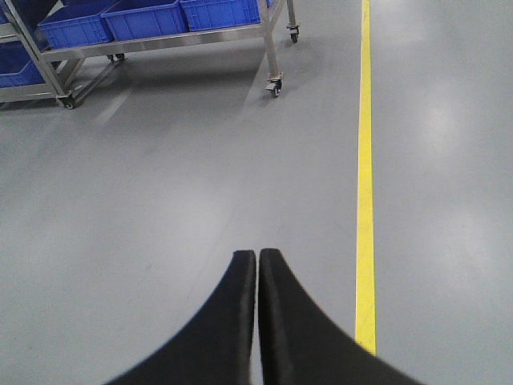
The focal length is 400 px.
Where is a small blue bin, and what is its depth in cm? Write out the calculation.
Position in the image: (132, 19)
Opposite edges: (106, 22), (184, 13)
Size in the image = sqrt((184 - 106)^2 + (22 - 13)^2) = 79 px
Real size ≈ 45.8 cm
Distance = focal length * real size / size in the image = 400 * 45.8 / 79 = 231.9 cm
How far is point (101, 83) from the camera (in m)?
2.875
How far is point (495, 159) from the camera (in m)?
1.535
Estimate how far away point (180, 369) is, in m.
0.076
